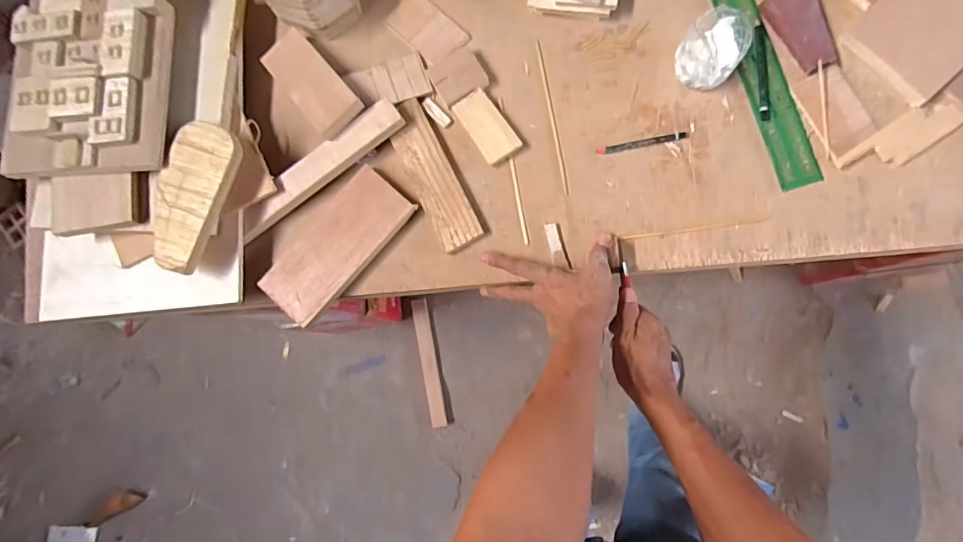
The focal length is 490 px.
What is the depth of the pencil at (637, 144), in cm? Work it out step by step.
Edges: (597, 152), (689, 134)
Actual size across the view ≈ 11.1 cm
Size in pixels = √((689 - 597)² + (152 - 134)²) = 94 px
Distance = focal length × actual size / size in pixels = 490 × 11.1 / 94 = 57.9 cm
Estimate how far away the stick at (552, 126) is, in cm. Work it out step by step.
Edges: (536, 39), (567, 194)
Actual size across the view ≈ 19.2 cm
Size in pixels = √((567 - 536)² + (194 - 39)²) = 158 px
Distance = focal length × actual size / size in pixels = 490 × 19.2 / 158 = 59.5 cm
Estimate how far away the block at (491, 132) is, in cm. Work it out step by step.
Edges: (464, 97), (509, 158)
Actual size across the view ≈ 8.8 cm
Size in pixels = √((509 - 464)² + (158 - 97)²) = 76 px
Distance = focal length × actual size / size in pixels = 490 × 8.8 / 76 = 56.7 cm
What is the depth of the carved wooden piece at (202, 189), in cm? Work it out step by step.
Edges: (215, 124), (162, 269)
Actual size across the view ≈ 17.6 cm
Size in pixels = √((215 - 162)² + (269 - 124)²) = 154 px
Distance = focal length × actual size / size in pixels = 490 × 17.6 / 154 = 56.0 cm
